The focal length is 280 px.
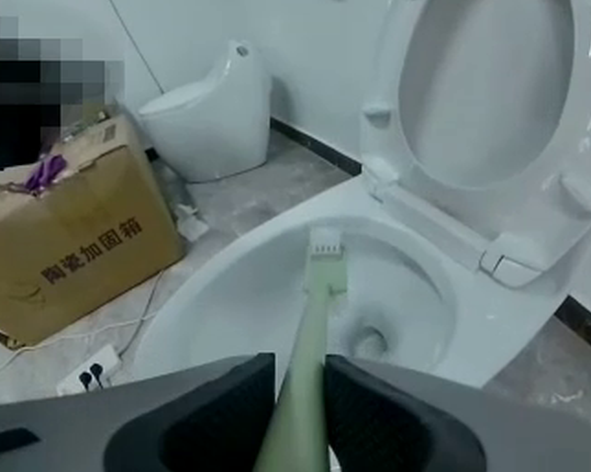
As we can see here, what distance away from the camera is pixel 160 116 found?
3.622 ft

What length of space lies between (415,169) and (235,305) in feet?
1.096

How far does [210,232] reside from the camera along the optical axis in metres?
1.106

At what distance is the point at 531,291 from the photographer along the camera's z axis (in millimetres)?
282

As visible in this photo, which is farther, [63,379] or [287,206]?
[287,206]

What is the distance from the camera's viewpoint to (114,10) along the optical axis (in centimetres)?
115.0

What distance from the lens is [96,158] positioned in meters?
0.663

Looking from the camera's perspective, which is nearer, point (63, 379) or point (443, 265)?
point (443, 265)

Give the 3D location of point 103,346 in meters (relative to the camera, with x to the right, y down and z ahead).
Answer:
(-0.610, 0.355, 0.759)

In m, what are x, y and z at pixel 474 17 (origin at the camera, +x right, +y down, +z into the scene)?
(0.230, -0.281, 0.259)

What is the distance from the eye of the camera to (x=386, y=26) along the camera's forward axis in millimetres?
334

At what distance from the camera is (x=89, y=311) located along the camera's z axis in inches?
33.24

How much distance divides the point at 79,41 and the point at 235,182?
128.6 cm

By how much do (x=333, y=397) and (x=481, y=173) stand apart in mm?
358

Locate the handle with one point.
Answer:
[298,392]

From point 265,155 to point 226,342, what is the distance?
1.175 m

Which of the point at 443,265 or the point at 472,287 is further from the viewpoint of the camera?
the point at 443,265

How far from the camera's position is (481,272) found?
1.042 ft
